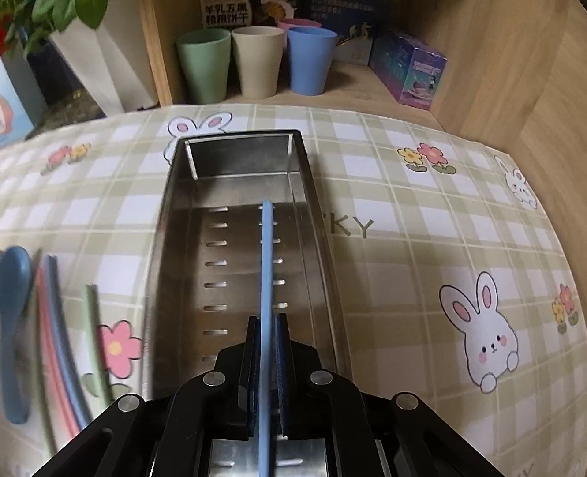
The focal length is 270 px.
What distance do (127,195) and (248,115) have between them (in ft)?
0.533

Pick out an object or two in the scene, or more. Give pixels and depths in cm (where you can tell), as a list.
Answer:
- blue chopstick [265,250]
- steel tray [173,214]: 15.8 cm

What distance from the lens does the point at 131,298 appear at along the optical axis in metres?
0.157

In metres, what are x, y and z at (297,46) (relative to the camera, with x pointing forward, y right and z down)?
(0.311, 0.013, -0.268)

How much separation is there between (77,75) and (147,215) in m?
0.291

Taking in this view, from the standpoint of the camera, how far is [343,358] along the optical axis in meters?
0.112

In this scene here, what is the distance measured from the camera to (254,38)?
0.281 metres

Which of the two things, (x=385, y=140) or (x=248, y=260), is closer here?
(x=248, y=260)

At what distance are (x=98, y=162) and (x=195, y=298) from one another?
20.7cm

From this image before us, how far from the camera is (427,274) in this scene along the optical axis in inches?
7.51

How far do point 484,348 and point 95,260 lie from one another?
308 mm

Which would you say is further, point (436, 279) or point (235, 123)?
point (235, 123)

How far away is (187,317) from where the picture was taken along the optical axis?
0.505 ft

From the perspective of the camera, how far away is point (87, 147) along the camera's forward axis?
0.825ft

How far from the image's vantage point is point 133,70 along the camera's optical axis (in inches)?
10.51

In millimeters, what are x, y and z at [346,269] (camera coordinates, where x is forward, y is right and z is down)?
(186, 37, 21)

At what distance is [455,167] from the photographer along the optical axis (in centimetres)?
28.3

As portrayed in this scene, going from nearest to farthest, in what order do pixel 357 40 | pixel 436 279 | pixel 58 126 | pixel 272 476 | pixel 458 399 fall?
1. pixel 272 476
2. pixel 458 399
3. pixel 436 279
4. pixel 58 126
5. pixel 357 40
